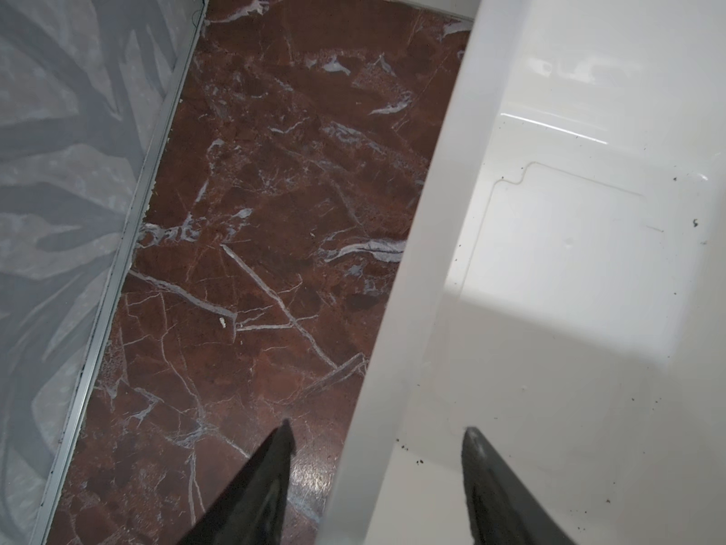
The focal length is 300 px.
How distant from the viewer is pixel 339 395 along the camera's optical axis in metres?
0.258

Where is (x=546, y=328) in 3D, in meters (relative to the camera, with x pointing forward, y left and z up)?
(0.237, -0.146, -0.041)

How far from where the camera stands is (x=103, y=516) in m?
0.282

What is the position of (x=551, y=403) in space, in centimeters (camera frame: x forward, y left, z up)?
(23.5, -14.9, -9.6)

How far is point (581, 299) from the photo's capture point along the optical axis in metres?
0.234

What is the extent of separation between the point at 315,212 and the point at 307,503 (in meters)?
0.229

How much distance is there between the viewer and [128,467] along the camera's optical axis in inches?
11.03

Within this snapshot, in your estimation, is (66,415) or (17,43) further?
(66,415)

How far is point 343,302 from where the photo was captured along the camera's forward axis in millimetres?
259

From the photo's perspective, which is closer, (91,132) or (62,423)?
(91,132)

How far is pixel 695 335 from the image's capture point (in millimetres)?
220

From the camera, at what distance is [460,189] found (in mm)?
81

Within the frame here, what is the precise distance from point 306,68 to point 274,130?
0.185 feet

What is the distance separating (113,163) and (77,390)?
22.9cm

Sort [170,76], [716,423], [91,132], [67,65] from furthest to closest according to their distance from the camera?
1. [170,76]
2. [91,132]
3. [67,65]
4. [716,423]

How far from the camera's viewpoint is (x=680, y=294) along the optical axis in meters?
0.224

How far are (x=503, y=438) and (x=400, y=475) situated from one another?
0.287 feet

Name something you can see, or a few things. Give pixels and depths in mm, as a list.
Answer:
- white tub [436, 235]: 81 mm
